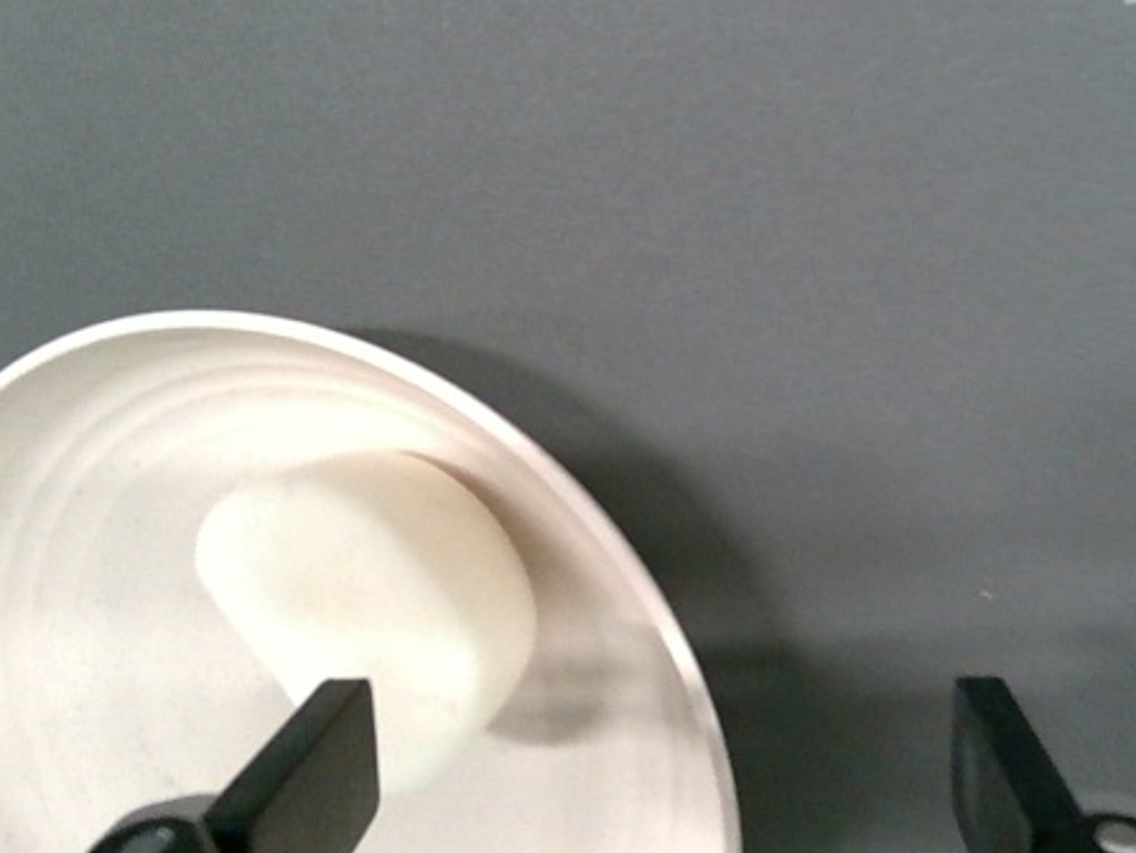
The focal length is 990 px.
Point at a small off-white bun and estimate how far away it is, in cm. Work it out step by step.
Pixel: (350, 563)
Endpoints: (264, 479), (495, 710)
Size in pixels = √((495 - 264)² + (710 - 479)²) = 327 px
Real size ≈ 6.3 cm
Depth = focal length · real size / size in pixels = 990 · 6.3 / 327 = 19.1 cm
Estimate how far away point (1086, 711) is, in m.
0.191
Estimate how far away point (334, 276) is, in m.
0.205
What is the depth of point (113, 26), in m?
0.205
